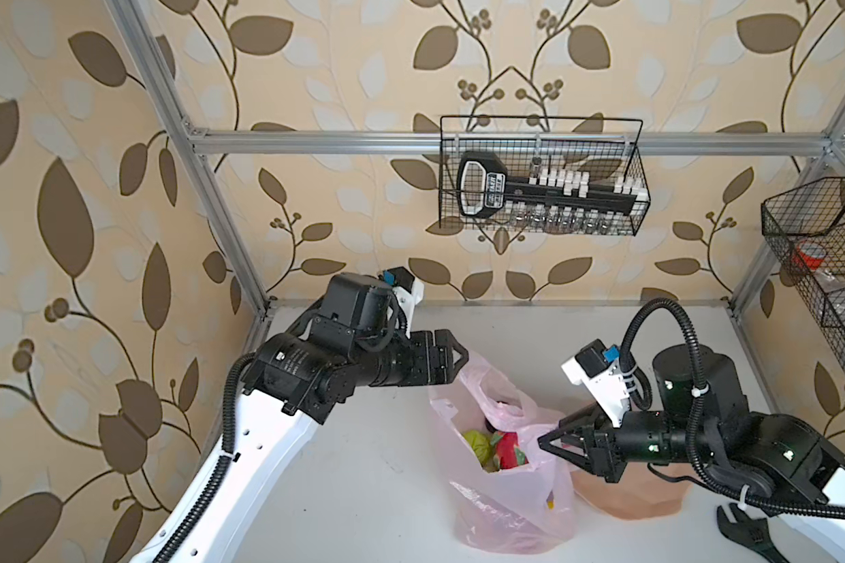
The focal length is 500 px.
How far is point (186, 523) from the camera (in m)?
0.40
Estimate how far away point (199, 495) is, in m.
0.41
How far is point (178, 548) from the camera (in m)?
0.40
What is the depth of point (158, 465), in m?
0.88
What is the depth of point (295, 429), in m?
0.43
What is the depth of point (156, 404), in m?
0.89
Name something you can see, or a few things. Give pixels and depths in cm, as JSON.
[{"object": "black adjustable wrench", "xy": [741, 531], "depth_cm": 86.8}]
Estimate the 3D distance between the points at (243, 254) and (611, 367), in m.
0.93
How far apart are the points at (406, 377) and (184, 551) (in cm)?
28.4
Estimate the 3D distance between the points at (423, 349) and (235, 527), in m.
0.27
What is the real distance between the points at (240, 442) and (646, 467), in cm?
42.1
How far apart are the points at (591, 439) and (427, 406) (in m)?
0.24
